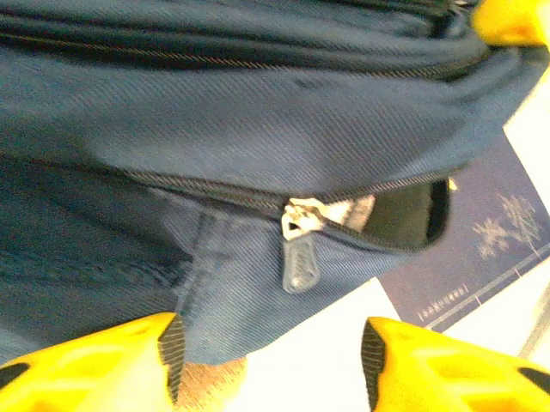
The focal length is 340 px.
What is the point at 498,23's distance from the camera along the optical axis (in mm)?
118

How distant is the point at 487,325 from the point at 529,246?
86mm

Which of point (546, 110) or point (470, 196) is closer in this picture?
point (470, 196)

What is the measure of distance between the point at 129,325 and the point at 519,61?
0.511 feet

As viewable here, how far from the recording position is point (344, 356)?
0.216 m

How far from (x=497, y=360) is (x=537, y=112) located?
1.325ft

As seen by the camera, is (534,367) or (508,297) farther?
(508,297)

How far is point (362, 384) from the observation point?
212mm

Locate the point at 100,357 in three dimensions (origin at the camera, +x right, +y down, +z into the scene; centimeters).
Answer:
(-3.6, 3.2, 7.1)

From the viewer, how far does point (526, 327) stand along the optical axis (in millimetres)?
256

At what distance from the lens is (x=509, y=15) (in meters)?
0.114

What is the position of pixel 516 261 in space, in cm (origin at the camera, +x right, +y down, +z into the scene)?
(20.1, 4.3, 27.3)

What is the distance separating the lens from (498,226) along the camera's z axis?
0.279 meters

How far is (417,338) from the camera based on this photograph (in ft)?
0.250

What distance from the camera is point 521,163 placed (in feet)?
1.035

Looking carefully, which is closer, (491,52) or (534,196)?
(491,52)

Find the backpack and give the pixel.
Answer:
(259,129)

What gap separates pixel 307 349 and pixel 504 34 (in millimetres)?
188

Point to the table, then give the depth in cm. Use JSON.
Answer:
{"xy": [318, 348], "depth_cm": 21.5}
